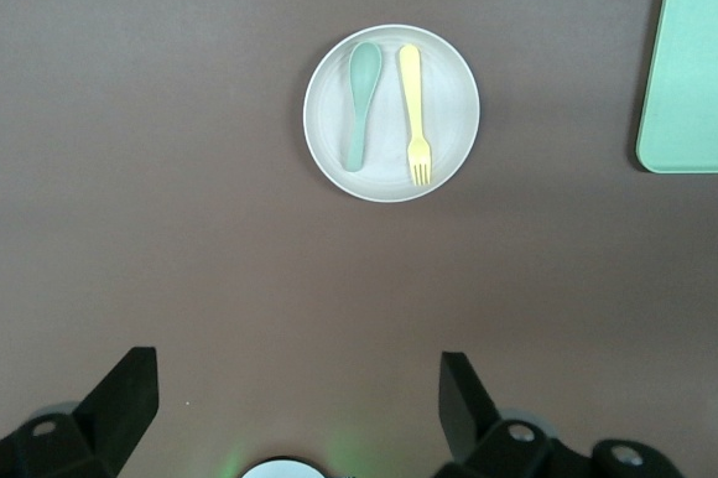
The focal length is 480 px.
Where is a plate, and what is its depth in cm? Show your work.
Position in the image: (451, 99)
Endpoints: (303, 113), (479, 113)
Size in pixels = 479 − 303 = 176 px
Physical size ≈ 19.9 cm
Depth = focal length × physical size ÷ size in pixels = 480 × 19.9 ÷ 176 = 54.3 cm
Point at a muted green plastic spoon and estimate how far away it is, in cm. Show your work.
Position in the image: (365, 58)
Endpoints: (361, 167), (366, 43)
Size in pixels = √((366 − 361)² + (167 − 43)²) = 124 px
Physical size ≈ 13.9 cm
Depth = focal length × physical size ÷ size in pixels = 480 × 13.9 ÷ 124 = 53.8 cm
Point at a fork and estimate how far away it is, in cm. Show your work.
Position in the image: (409, 58)
Endpoints: (409, 44), (421, 185)
Size in pixels = √((421 − 409)² + (185 − 44)²) = 142 px
Physical size ≈ 16.2 cm
Depth = focal length × physical size ÷ size in pixels = 480 × 16.2 ÷ 142 = 54.8 cm
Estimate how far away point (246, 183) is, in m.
0.578
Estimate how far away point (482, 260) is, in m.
0.615
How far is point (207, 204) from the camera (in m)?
0.584
